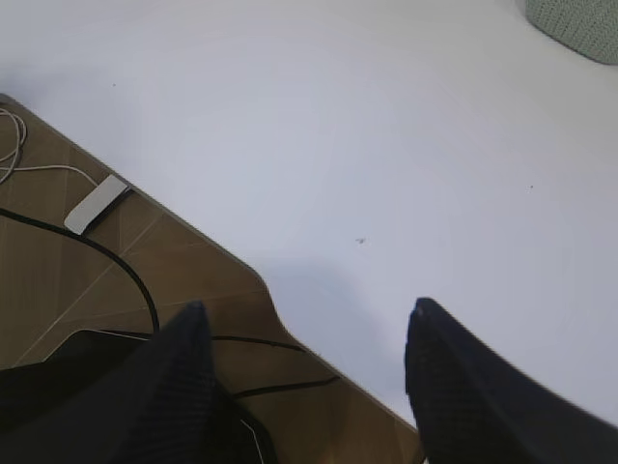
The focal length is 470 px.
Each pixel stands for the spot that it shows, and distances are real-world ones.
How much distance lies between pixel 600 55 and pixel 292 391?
0.806 m

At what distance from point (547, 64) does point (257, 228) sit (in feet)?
1.118

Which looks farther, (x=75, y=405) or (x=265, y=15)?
(x=265, y=15)

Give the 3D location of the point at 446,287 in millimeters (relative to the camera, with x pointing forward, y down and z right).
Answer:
(373, 58, 106)

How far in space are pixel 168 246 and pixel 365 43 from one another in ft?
2.614

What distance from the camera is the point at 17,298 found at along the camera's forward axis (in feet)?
3.553

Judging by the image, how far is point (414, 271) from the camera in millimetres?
379

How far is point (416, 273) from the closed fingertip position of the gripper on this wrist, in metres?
0.272

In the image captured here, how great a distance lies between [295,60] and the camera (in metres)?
0.483

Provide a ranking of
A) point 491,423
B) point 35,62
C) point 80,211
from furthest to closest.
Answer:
point 80,211
point 35,62
point 491,423

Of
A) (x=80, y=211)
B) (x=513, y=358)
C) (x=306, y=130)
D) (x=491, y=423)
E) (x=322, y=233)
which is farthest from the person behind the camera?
(x=80, y=211)

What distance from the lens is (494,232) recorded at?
39.5cm

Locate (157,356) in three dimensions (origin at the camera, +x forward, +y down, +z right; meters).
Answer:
(0.090, 0.027, -0.029)

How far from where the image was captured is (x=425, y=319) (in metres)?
0.104

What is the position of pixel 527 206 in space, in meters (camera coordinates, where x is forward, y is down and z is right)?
(0.408, -0.006, 0.185)

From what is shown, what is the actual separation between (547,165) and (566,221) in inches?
2.21

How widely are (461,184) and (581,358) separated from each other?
16.2 centimetres

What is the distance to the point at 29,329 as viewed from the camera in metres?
1.048

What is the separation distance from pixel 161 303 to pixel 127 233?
20.3 cm

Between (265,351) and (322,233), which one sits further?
(265,351)

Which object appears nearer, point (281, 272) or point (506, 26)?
point (281, 272)

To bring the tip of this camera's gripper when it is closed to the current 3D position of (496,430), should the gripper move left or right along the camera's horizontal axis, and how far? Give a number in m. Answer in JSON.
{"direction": "right", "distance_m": 0.028}

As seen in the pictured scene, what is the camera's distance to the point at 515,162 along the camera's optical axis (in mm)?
428

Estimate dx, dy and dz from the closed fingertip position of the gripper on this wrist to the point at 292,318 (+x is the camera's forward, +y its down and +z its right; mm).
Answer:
(240, 55, -13)

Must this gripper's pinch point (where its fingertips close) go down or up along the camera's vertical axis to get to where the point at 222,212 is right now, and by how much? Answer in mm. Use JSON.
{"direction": "up", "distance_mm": 27}

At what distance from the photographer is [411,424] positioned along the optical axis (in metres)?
0.329

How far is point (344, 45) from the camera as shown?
49.3cm
